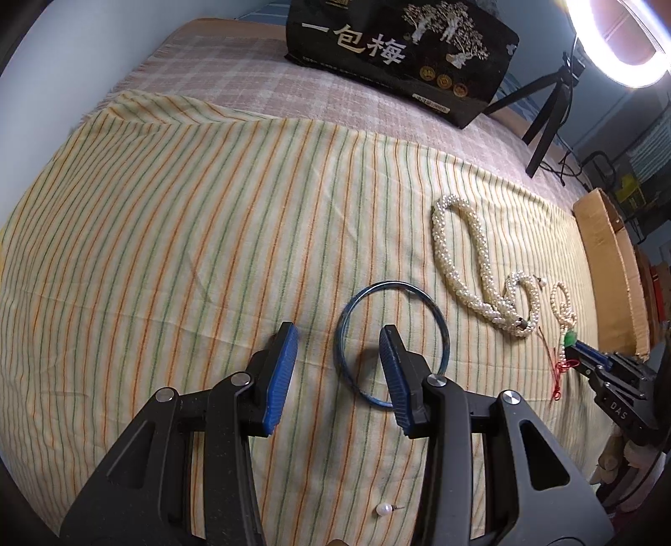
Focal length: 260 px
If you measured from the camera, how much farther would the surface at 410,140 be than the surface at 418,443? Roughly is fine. About 9 centimeters.
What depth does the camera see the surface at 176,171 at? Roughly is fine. About 13 centimeters.
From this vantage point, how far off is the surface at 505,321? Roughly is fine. About 15 centimeters.
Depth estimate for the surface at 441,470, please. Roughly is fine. About 4 centimeters.
